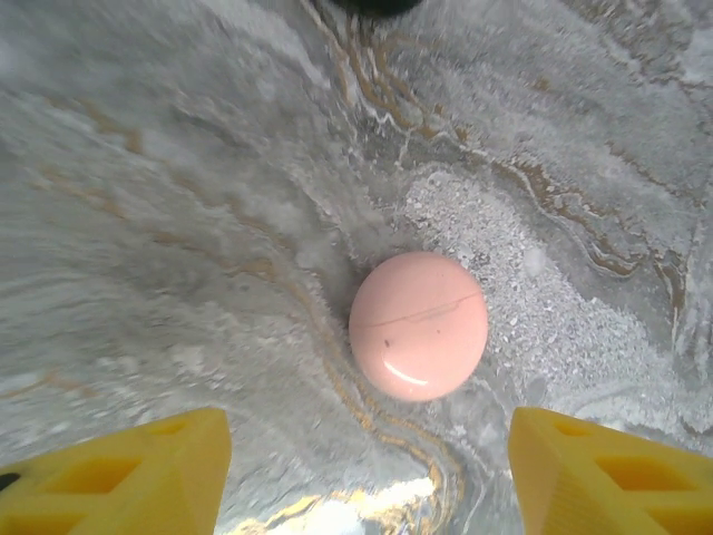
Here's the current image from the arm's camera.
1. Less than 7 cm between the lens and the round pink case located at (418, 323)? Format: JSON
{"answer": false}
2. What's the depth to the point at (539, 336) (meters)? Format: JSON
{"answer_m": 0.186}
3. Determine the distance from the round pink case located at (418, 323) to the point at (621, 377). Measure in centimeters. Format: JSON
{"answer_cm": 13.4}
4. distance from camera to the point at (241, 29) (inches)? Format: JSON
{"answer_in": 5.4}
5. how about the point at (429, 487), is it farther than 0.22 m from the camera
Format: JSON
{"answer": false}
